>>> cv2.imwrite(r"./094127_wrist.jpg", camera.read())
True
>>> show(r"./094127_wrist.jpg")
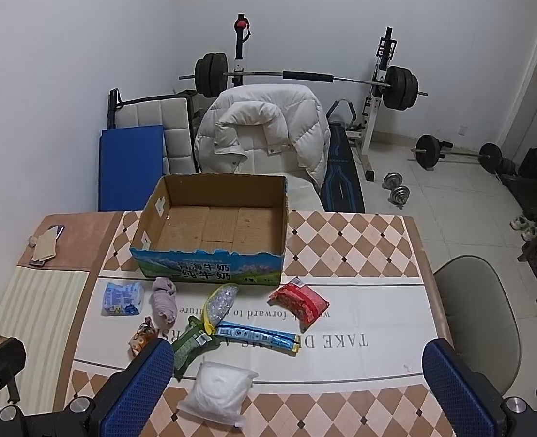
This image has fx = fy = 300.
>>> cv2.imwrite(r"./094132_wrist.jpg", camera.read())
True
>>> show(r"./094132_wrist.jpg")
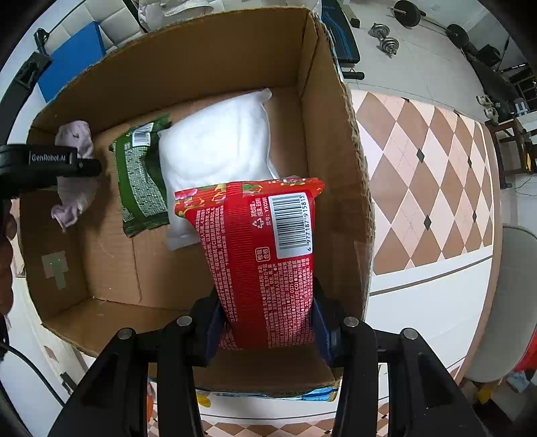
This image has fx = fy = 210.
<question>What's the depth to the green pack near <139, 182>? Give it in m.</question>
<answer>0.163</answer>
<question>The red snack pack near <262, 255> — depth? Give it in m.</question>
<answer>0.081</answer>
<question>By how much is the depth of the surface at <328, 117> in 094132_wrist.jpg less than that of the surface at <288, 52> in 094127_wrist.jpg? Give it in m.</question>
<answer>1.939</answer>
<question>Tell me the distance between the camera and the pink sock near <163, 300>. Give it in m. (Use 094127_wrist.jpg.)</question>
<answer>0.603</answer>
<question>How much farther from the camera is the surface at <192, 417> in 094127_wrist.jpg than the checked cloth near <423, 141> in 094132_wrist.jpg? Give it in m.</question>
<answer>0.260</answer>
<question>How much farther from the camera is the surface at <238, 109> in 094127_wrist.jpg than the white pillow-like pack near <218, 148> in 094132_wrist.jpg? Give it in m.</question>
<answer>1.077</answer>
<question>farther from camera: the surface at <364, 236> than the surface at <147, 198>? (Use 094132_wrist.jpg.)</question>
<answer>no</answer>
